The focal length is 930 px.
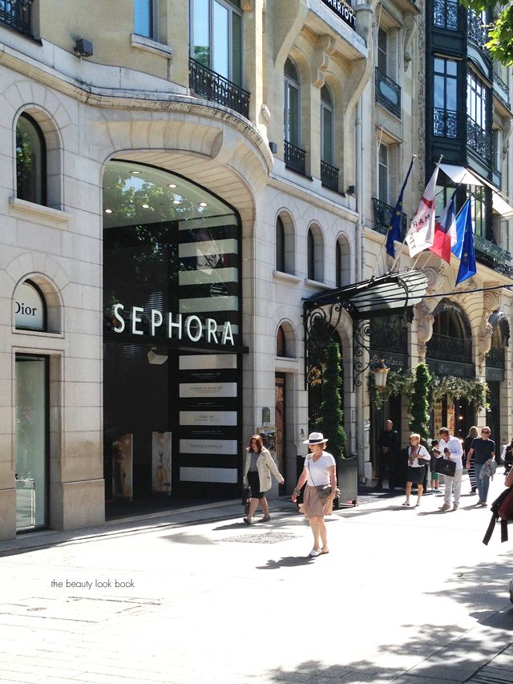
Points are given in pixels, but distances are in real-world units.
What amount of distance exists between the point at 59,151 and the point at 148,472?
9.44 metres

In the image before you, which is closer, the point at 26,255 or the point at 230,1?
the point at 26,255

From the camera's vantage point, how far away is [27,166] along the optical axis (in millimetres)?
15125

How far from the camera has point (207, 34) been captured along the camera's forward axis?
19.1 meters

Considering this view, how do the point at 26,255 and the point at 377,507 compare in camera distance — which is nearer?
the point at 26,255

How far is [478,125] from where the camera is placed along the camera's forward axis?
33656mm

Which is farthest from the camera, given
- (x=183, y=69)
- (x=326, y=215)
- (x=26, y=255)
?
(x=326, y=215)

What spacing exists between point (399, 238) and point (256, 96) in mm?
7614

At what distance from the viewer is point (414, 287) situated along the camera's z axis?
23.0 metres

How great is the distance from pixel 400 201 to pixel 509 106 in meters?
17.5

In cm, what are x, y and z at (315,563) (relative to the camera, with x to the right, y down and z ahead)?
(77, 289, 1220)

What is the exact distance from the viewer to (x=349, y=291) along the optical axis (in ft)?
76.3

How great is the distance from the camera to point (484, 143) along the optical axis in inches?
1350

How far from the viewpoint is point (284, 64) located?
76.4ft

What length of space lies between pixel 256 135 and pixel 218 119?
150 centimetres

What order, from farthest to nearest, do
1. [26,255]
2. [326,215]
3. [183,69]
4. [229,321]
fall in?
[326,215], [229,321], [183,69], [26,255]

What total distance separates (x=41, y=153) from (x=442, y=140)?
757 inches

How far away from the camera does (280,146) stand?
22.4 metres

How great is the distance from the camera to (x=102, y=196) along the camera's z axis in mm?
16562

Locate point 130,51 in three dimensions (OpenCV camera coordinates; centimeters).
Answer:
(-223, -511, 1647)

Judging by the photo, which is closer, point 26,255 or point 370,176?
point 26,255

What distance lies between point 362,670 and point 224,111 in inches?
512

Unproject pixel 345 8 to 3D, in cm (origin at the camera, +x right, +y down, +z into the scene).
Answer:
(238, -897, 2512)
